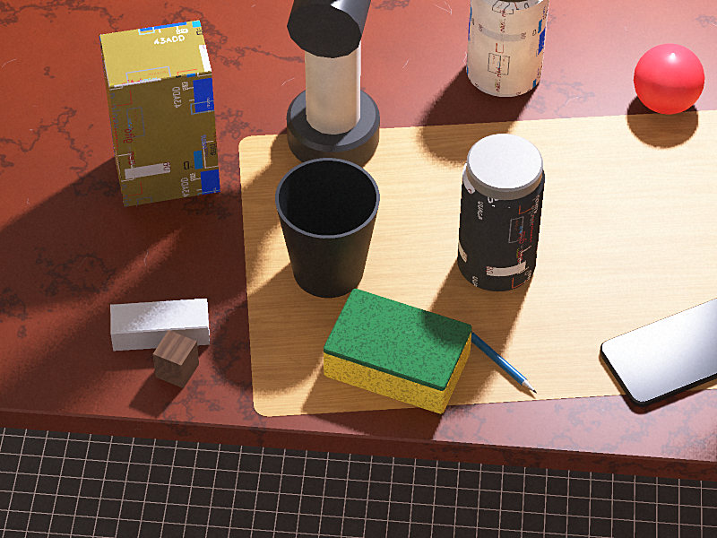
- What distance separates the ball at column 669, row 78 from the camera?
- Around 2.03 metres
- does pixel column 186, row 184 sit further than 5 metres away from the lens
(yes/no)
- No
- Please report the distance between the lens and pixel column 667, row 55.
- Around 2.04 metres
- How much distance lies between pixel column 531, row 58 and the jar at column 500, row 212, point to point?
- Around 0.25 metres
